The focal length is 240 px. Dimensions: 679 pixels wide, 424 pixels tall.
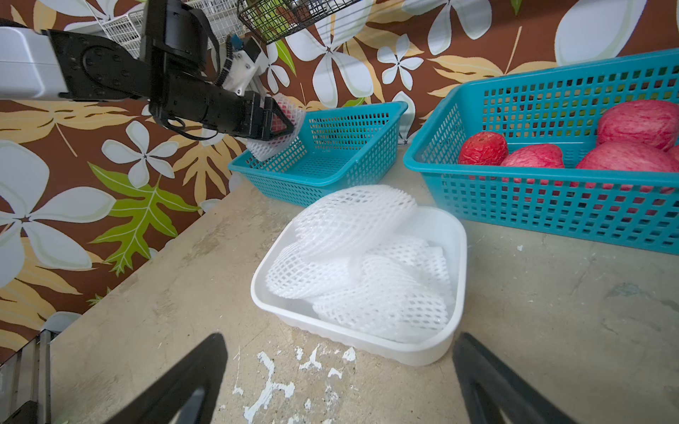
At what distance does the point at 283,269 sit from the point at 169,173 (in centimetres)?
54.2

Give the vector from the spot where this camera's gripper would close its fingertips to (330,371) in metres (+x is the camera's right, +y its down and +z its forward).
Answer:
(-0.008, 0.111, 0.163)

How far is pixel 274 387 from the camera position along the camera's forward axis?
0.267 metres

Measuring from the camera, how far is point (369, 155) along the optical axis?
1.342 feet

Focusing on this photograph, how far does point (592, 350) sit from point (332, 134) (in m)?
0.565

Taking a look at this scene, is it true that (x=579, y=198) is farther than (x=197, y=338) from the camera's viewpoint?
No

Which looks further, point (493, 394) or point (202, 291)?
point (202, 291)

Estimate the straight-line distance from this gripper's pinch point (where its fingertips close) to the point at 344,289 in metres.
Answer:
0.161

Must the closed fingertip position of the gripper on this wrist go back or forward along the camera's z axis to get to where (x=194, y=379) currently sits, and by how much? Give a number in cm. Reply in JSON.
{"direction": "back", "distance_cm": 1.9}

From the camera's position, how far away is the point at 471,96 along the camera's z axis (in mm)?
426

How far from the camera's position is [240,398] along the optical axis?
27.0cm

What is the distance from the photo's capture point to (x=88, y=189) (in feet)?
1.716

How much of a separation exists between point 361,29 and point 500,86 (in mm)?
290

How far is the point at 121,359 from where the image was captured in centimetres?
37.5

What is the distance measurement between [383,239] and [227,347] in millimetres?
254

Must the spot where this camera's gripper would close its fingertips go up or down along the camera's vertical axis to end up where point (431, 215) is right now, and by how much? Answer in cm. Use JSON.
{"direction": "up", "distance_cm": 4.6}

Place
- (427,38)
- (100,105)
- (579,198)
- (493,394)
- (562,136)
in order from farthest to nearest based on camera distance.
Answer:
(100,105)
(427,38)
(562,136)
(579,198)
(493,394)

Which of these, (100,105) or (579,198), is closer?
(579,198)

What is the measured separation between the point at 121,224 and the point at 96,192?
0.084 meters

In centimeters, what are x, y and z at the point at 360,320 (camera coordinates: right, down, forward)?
(2.1, 9.3, 21.8)

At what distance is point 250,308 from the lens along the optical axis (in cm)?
36.0

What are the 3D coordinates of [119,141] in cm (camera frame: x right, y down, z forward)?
(-50.6, -15.0, 55.0)

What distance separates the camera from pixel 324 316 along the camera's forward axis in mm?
255

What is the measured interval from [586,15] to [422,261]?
388 mm

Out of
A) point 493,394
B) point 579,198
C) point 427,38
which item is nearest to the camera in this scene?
point 493,394

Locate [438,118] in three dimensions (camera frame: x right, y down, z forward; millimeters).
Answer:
(155, -133, 368)

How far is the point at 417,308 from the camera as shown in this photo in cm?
20.8
